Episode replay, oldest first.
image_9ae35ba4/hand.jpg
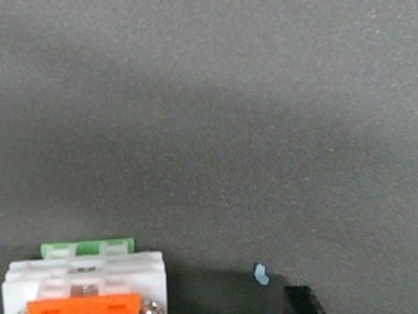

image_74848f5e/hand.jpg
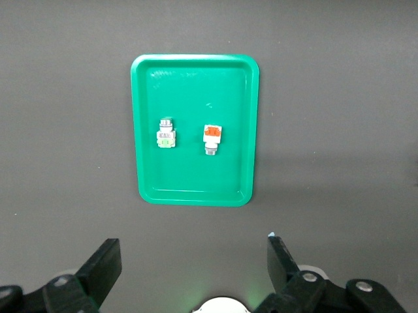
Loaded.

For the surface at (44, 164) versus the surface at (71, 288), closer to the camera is the surface at (71, 288).
